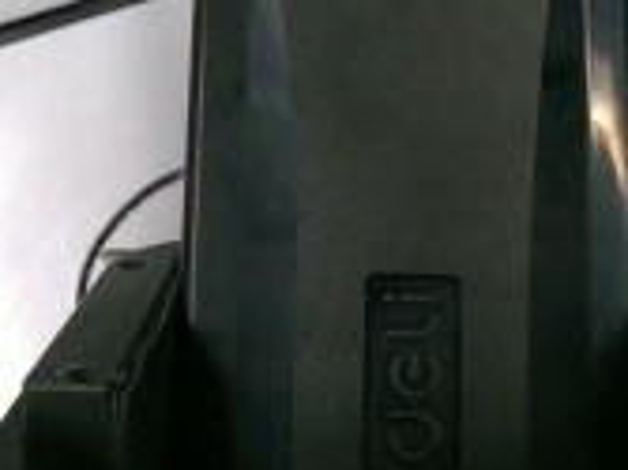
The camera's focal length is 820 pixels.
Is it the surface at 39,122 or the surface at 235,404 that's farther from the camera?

Looks like the surface at 39,122.

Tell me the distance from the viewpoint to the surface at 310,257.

Somewhere near 0.078 m.

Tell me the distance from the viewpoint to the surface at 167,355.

I'd say 0.074 m.

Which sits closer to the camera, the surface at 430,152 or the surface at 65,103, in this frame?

That would be the surface at 430,152.

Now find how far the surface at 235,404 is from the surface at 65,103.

It comes to 0.062 m.

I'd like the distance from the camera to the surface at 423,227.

The surface at 423,227 sits about 0.078 m away.

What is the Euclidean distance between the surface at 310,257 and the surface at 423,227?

They're about 0.011 m apart.

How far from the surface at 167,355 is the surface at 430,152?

Approximately 0.031 m.

